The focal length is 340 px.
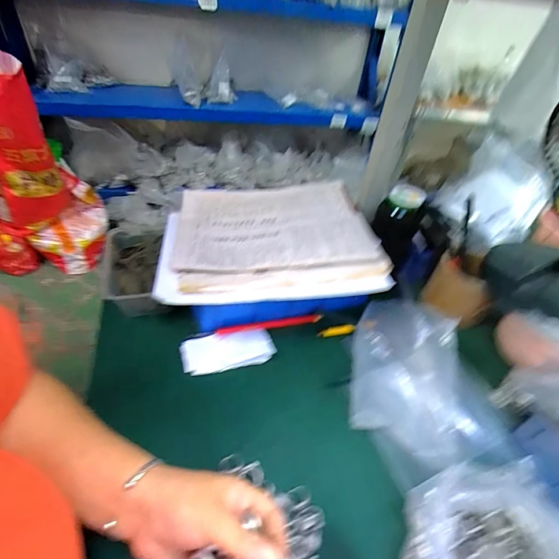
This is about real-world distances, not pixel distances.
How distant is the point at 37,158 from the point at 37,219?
0.942 feet

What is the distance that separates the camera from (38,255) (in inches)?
61.37

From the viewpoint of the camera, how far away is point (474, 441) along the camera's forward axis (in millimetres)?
404

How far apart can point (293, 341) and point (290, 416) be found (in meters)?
0.113

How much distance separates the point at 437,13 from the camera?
15.40 inches

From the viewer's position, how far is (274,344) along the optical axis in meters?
0.475

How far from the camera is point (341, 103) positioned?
5.962 feet

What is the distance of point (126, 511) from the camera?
249mm

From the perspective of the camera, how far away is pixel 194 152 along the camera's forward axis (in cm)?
187.9

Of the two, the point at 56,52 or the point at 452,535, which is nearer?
the point at 452,535

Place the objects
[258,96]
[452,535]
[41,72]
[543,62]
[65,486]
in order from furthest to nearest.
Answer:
[41,72]
[258,96]
[543,62]
[452,535]
[65,486]

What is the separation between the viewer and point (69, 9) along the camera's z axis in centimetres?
182.1

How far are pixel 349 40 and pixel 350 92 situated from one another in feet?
0.809

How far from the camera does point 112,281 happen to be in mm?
476

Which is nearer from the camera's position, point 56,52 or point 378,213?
point 378,213

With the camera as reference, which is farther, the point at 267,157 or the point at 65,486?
the point at 267,157

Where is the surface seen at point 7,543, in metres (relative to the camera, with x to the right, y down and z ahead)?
(-0.156, 0.151, 0.190)

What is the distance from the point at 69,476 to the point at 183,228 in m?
0.324

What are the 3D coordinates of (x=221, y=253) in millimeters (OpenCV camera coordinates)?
(-77, -35, 452)

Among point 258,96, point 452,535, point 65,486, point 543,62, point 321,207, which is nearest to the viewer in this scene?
point 65,486

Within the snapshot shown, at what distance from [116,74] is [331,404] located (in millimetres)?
2458

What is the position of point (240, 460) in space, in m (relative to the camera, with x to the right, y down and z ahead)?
(-0.042, 0.194, 0.360)

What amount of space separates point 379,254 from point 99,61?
2.381m
